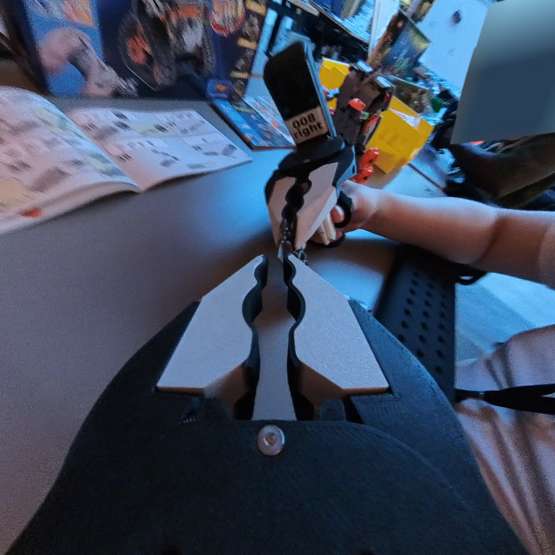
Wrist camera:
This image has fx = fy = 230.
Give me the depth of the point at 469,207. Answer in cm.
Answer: I'd estimate 34.1 cm.
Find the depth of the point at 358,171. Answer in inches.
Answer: 16.9 in, roughly.
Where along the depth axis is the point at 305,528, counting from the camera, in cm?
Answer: Roughly 3.9 cm.
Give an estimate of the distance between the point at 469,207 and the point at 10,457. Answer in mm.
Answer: They're about 508 mm apart.
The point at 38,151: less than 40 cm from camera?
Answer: Yes.
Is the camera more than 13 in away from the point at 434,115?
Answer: Yes.
